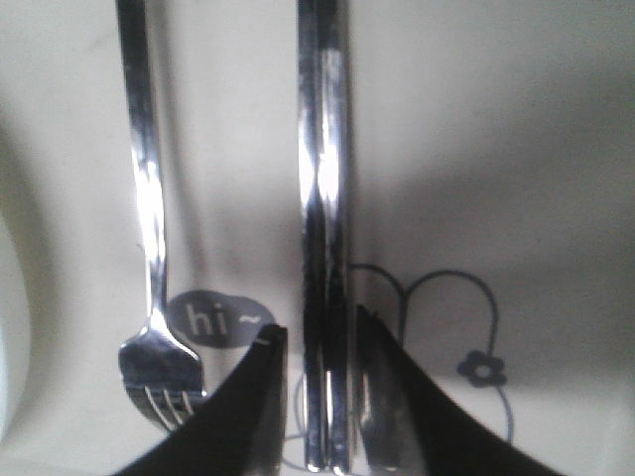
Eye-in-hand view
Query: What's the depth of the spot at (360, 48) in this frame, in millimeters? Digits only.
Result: 106
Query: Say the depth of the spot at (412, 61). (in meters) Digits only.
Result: 0.105
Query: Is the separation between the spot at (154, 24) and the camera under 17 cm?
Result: yep
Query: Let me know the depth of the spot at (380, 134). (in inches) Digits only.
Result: 4.4
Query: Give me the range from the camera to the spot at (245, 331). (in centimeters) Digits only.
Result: 13.7
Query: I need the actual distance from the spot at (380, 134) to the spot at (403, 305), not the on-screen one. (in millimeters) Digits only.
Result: 44
